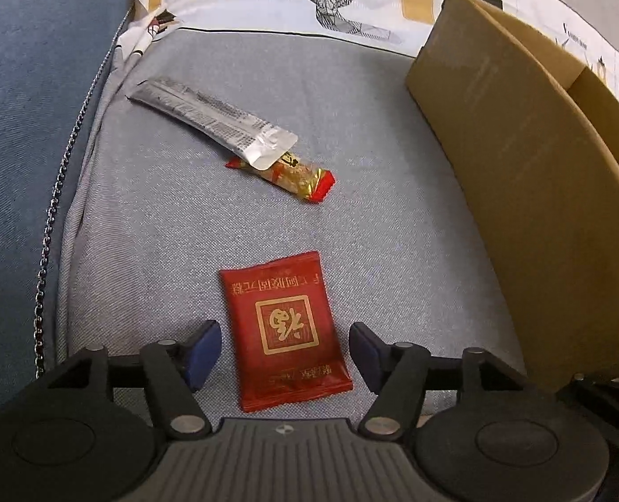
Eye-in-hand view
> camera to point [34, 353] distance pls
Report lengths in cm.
9.8 centimeters
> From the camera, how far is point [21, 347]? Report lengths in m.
0.090 meters
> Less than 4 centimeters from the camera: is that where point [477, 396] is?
No
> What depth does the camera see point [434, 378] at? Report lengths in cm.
9.0 centimeters
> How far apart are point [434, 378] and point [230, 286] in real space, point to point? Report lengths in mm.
114 millimeters
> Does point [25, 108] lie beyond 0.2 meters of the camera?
No
